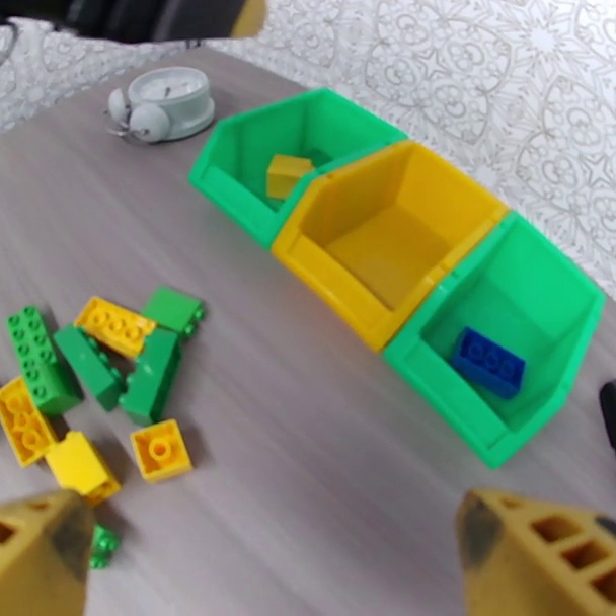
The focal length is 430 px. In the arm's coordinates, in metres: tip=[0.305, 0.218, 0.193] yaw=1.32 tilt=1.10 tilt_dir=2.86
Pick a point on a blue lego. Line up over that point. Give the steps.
Blue lego: pixel (490, 367)
Where the gripper would land: (268, 556)
Gap right in the image: about 0.173 m
Gap up in the image: about 0.129 m
Image right, in the arm's axes = (cos(yaw), sin(yaw)) = (cos(1.32), sin(1.32)) = (0.248, 0.969)
Image up, in the arm's axes = (-sin(yaw), cos(yaw)) = (-0.969, 0.248)
Move = gap right * image right + gap up * image up = 0.173 * (0.248, 0.969) + 0.129 * (-0.969, 0.248) = (-0.082, 0.200) m
Target = tip + move = (0.305, 0.218) + (-0.082, 0.200) = (0.223, 0.418) m
Length of the move = sqrt((-0.082)^2 + 0.200^2) = 0.216 m
Lined up already (within 0.02 m)? 0.216 >= 0.02, so no
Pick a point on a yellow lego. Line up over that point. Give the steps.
Yellow lego: pixel (119, 328)
Where the gripper would land: (268, 556)
Gap right in the image: about -0.118 m
Gap up in the image: about 0.160 m
Image right, in the arm's axes = (cos(yaw), sin(yaw)) = (cos(1.32), sin(1.32)) = (0.248, 0.969)
Image up, in the arm's axes = (-sin(yaw), cos(yaw)) = (-0.969, 0.248)
Move = gap right * image right + gap up * image up = -0.118 * (0.248, 0.969) + 0.160 * (-0.969, 0.248) = (-0.184, -0.075) m
Target = tip + move = (0.305, 0.218) + (-0.184, -0.075) = (0.121, 0.143) m
Length of the move = sqrt((-0.184)^2 + (-0.075)^2) = 0.199 m
Lined up already (within 0.02 m)? 0.199 >= 0.02, so no
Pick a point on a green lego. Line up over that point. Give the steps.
Green lego: pixel (90, 364)
Where the gripper would land: (268, 556)
Gap right in the image: about -0.126 m
Gap up in the image: about 0.117 m
Image right, in the arm's axes = (cos(yaw), sin(yaw)) = (cos(1.32), sin(1.32)) = (0.248, 0.969)
Image up, in the arm's axes = (-sin(yaw), cos(yaw)) = (-0.969, 0.248)
Move = gap right * image right + gap up * image up = -0.126 * (0.248, 0.969) + 0.117 * (-0.969, 0.248) = (-0.145, -0.093) m
Target = tip + move = (0.305, 0.218) + (-0.145, -0.093) = (0.160, 0.125) m
Length of the move = sqrt((-0.145)^2 + (-0.093)^2) = 0.172 m
Lined up already (within 0.02 m)? 0.172 >= 0.02, so no
